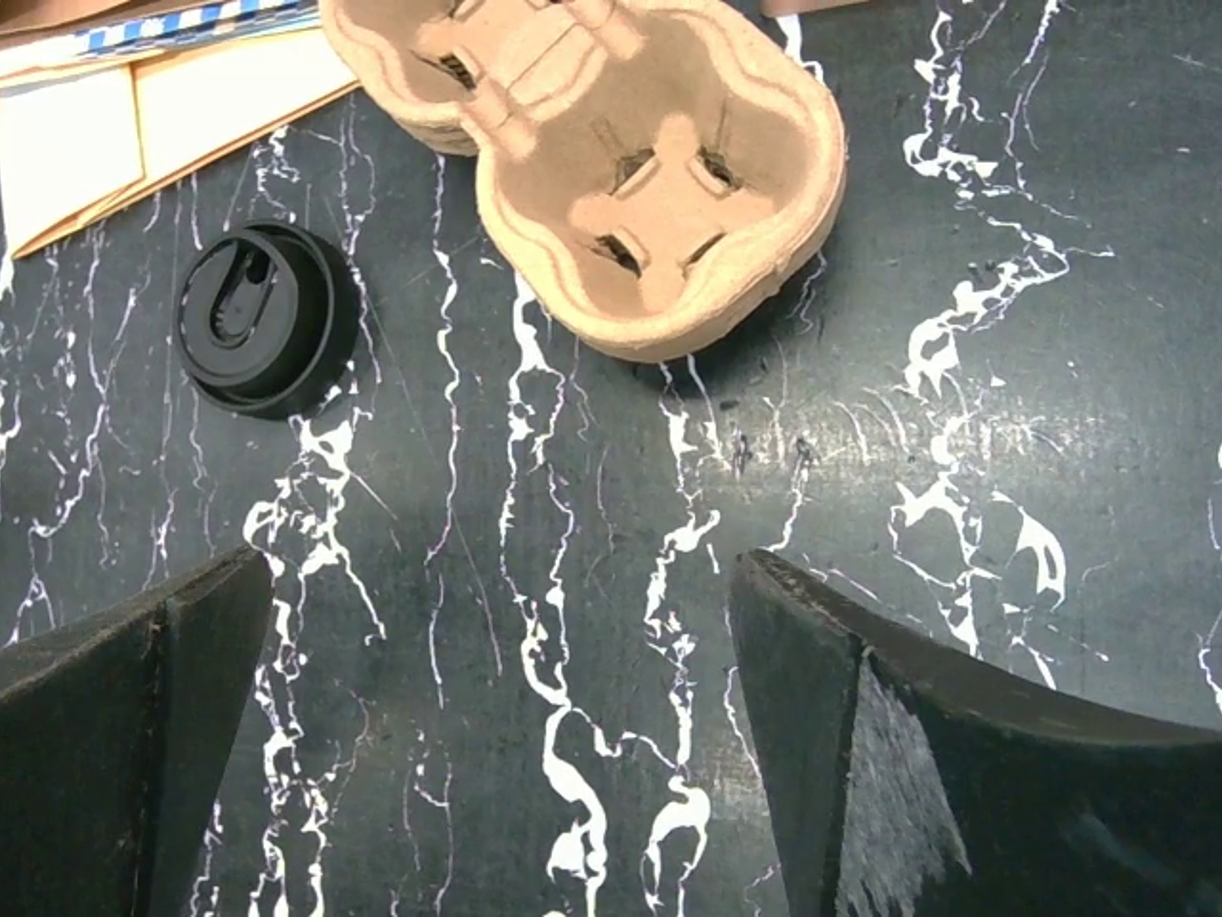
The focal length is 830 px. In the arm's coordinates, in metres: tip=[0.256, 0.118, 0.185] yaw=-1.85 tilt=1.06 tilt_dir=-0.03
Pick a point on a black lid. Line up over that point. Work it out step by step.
Black lid: at (268, 310)
Spot straight below the gripper: (694, 570)
Offset right in the picture: about -0.172 m
Offset up in the picture: about 0.112 m
Picture right, in the arm's axes = (cos(yaw), sin(yaw)) = (cos(-1.85), sin(-1.85)) = (-0.276, -0.961)
Picture up, in the arm's axes = (-sin(yaw), cos(yaw)) = (0.961, -0.276)
Move = offset right * picture right + offset up * picture up = -0.172 * (-0.276, -0.961) + 0.112 * (0.961, -0.276) = (0.155, 0.134) m
Target = tip + move = (0.256, 0.118) + (0.155, 0.134) = (0.411, 0.252) m
Distance to move = sqrt(0.155^2 + 0.134^2) = 0.205 m
Already lined up (within 0.02 m)? 0.205 >= 0.02, so no
